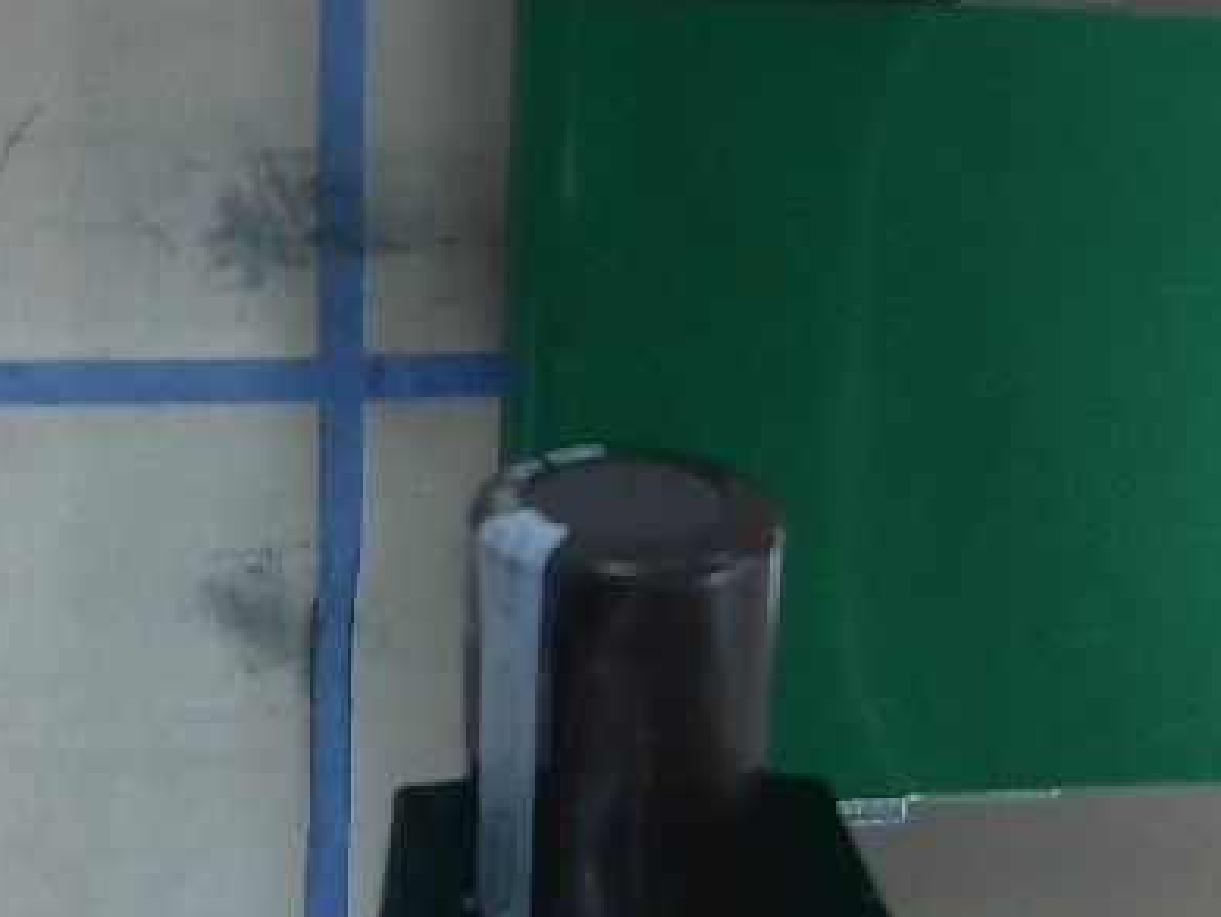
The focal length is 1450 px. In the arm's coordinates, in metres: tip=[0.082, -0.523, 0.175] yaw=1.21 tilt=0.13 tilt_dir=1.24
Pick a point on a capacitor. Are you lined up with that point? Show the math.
Capacitor: at (621, 564)
Spot straight below the gripper: (606, 872)
Gap right in the picture ≈ -0.004 m
Gap up in the picture ≈ 0.042 m
Picture right, in the arm's axes = (cos(yaw), sin(yaw)) = (cos(1.21), sin(1.21)) = (0.353, 0.936)
Picture up, in the arm's axes = (-sin(yaw), cos(yaw)) = (-0.936, 0.353)
Move = gap right × picture right + gap up × picture up = -0.004 × (0.353, 0.936) + 0.042 × (-0.936, 0.353) = (-0.041, 0.011) m
Target = tip + move = (0.082, -0.523) + (-0.041, 0.011) = (0.041, -0.512) m
Length of the move = √((-0.041)² + 0.011²) = 0.042 m
Lined up (within 0.02 m)? 0.042 ≥ 0.02, so no
